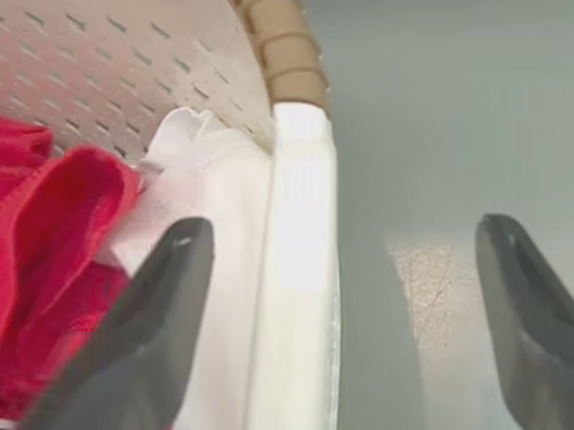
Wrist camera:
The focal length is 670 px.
[request] In this picture, how far from the camera is the surface at x=354, y=404?
[reply] 24.0 centimetres
[request] how far away is the surface at x=441, y=423 from the camera in this shot
[reply] 23.1 centimetres
[request] Out of the surface at x=63, y=110 and the surface at x=570, y=0, which one is the farther away?
[reply] the surface at x=570, y=0
[request] If I'm looking through this camera, how far away is the surface at x=411, y=33?
[reply] 28.1 centimetres
